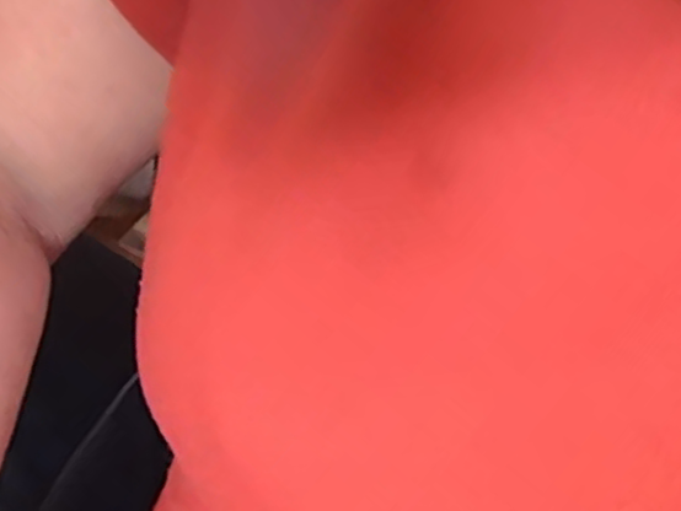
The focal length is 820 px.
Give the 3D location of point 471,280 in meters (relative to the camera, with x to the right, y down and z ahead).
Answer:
(0.026, 0.006, 0.164)

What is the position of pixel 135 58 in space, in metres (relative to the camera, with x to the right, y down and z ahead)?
(-0.056, -0.053, 0.226)

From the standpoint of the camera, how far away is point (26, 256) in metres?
0.254

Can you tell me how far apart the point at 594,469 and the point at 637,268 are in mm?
35

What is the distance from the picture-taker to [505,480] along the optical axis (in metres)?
0.150

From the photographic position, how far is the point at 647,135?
140mm

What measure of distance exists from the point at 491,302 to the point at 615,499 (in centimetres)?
4.4

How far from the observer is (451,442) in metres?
0.161

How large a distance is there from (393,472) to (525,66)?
8.4 centimetres

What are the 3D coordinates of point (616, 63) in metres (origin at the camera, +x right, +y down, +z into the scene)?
(0.047, -0.032, 0.145)

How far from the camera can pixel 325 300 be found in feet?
0.612

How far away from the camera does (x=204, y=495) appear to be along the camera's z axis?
221 millimetres

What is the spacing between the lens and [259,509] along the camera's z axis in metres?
0.195

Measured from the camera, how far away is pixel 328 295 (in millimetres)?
186

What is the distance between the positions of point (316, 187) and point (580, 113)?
0.207 ft

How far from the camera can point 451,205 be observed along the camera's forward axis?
16.7 cm

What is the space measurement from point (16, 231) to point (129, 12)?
7.9cm
